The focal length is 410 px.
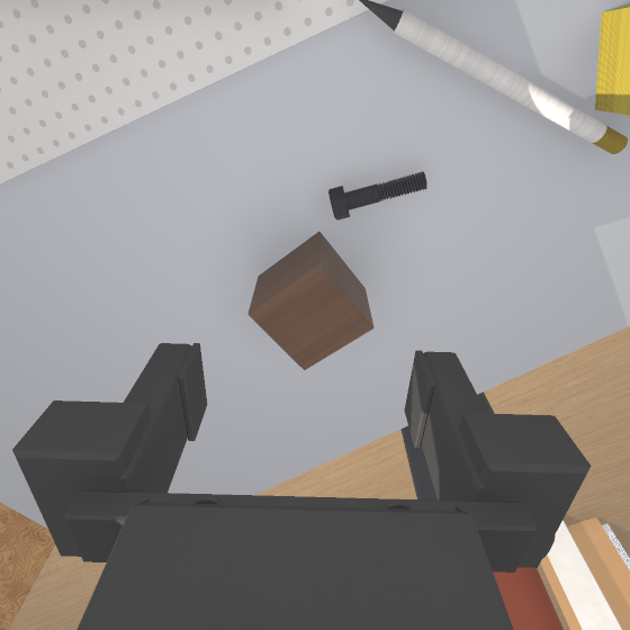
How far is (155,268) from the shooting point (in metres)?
0.20

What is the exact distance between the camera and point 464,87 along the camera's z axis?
0.16 meters

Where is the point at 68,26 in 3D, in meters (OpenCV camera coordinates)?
(-0.091, -0.107, 0.151)

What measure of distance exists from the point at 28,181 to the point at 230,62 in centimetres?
10.5

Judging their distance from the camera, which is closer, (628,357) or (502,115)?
(502,115)

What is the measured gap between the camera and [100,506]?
7.6cm

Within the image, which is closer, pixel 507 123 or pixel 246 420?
pixel 507 123

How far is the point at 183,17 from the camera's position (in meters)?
0.15

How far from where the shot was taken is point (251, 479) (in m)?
0.29

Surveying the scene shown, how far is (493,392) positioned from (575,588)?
820 mm

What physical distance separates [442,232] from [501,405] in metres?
1.36

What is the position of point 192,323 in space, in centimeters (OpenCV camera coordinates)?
(-6.6, 0.5, 22.1)

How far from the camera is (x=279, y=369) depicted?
9.35 inches

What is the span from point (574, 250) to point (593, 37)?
8.8cm

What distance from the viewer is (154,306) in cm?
21.5

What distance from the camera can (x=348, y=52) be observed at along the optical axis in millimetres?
156

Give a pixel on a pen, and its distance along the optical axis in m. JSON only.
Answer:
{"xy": [497, 77], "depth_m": 0.153}

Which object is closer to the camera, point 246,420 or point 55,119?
point 55,119

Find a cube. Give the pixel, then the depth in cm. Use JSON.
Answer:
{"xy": [311, 303], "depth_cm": 16.9}

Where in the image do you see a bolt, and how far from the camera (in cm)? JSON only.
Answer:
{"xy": [374, 194], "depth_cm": 17.4}
